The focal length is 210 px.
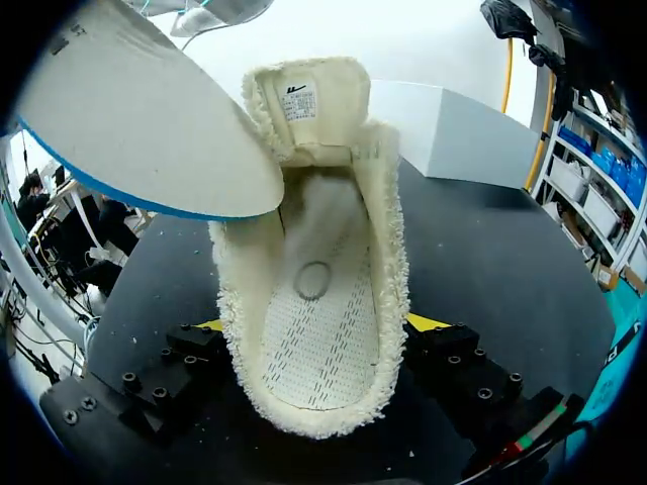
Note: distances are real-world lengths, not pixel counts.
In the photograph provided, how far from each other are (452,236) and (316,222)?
0.439ft

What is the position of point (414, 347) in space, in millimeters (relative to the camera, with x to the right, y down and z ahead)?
(40, 47, 80)

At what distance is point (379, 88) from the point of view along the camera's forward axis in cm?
38.2

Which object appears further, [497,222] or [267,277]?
[497,222]

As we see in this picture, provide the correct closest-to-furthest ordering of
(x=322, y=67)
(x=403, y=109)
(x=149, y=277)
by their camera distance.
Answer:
(x=322, y=67) < (x=149, y=277) < (x=403, y=109)

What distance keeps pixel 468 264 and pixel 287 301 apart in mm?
155

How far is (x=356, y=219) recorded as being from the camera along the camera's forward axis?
179 millimetres

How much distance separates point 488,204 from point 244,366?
1.105 feet

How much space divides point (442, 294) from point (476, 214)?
15.1 centimetres

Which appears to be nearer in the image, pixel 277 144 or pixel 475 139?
pixel 277 144

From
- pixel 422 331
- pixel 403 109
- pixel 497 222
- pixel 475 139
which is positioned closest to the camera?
pixel 422 331

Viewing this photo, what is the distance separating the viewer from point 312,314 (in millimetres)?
112

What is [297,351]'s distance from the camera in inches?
3.73

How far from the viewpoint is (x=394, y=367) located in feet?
0.24

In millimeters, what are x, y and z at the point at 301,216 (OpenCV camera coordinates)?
(-20, -20, 182)

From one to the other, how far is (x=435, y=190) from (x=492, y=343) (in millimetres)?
210

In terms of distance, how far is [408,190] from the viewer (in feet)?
0.82

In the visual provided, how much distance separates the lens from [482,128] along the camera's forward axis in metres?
0.23

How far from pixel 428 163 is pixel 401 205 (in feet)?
0.37

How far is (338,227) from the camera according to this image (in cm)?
17.1

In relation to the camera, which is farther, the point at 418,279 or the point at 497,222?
the point at 497,222

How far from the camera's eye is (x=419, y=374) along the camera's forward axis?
76 millimetres

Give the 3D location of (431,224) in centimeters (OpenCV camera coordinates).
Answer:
(10.8, -1.6, 19.8)
